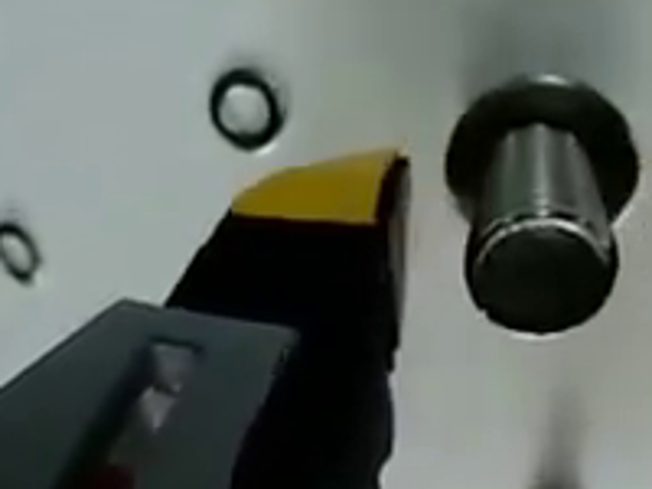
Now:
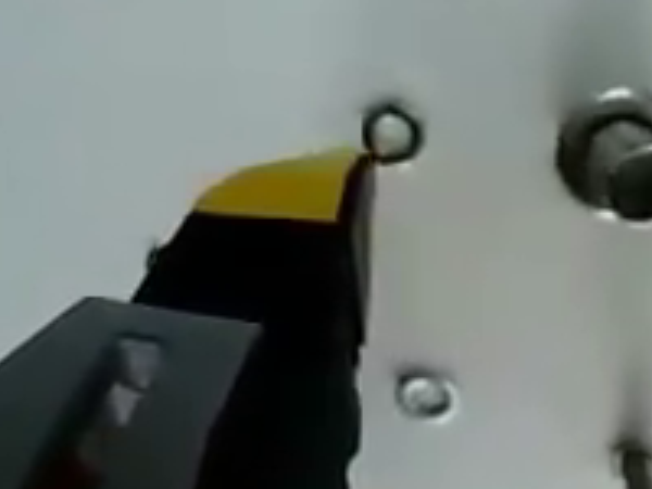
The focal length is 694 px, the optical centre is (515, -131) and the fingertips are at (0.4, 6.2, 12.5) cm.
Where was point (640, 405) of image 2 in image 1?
[565, 447]
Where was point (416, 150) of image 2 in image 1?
[278, 126]
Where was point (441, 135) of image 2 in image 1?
[316, 114]
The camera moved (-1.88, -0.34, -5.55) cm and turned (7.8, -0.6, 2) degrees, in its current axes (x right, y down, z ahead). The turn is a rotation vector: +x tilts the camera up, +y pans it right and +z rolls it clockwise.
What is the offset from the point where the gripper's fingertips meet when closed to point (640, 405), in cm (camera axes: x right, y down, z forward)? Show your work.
In image 1: (565, 447)
Lens distortion: too large to triangulate
Estimated depth ~ 16.2 cm
Right of the camera ~ 3.8 cm
Down from the camera ~ 16.3 cm
From the fingertips = (right, down, depth) - fingertips = (3.8, 16.3, 16.2) - (0.4, 6.2, 12.5) = (3.4, 10.1, 3.7) cm
If I closed now, would that point be between the fingertips? no
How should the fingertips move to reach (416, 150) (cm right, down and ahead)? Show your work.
In image 1: (278, 126)
Lens distortion: large, but it mostly cancels out here
Without the rotation = (278, 126) rotated by (-7.8, 0.6, -2) degrees = (283, 247)
Shift in x = 283 - 416 = -133 px
Pixels from centre = 283 - 515 = -232 px
Depth = (focal length * move right - pixels from centre * move ahead) / shift = (694 * (-1.88) - (-232) * (-5.55)) / (-133) = (-1304.72 - 1287.6) / (-133) = -2592.32 / (-133) = 19.5 cm
Right of the camera ~ -3.0 cm
Down from the camera ~ 8.5 cm
From the fingertips = (right, down, depth) - fingertips = (-3.0, 8.5, 19.5) - (0.4, 6.2, 12.5) = (-3.4, 2.3, 7.0) cm
If I closed now, would that point be between the fingertips? no
